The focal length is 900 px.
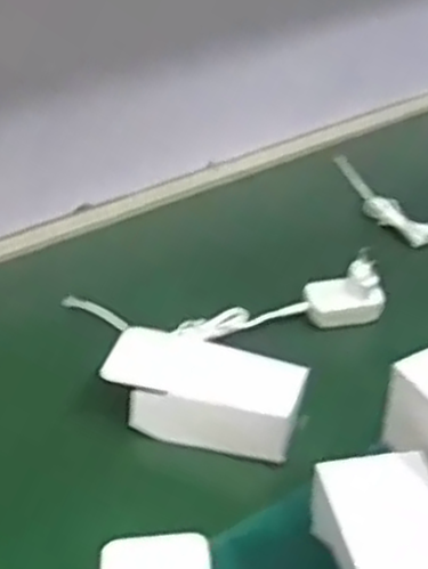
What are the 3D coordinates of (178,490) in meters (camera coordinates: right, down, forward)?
(-0.026, 0.154, 0.657)

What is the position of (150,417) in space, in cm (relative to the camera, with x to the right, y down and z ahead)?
(-4.8, 10.0, 66.3)

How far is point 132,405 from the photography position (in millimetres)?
662

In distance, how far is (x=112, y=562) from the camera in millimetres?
506

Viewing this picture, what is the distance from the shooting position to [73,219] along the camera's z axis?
3.051ft

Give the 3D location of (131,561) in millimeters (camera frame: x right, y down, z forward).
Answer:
(-47, 161, 506)

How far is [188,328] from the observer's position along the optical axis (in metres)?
0.753

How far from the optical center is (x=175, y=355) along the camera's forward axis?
693 millimetres

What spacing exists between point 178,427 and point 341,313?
8.25 inches

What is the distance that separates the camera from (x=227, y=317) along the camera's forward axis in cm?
77.9

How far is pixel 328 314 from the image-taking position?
79.8 cm

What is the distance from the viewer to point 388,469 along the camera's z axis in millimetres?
535

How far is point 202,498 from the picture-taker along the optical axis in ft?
2.146

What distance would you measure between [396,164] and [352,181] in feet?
2.559
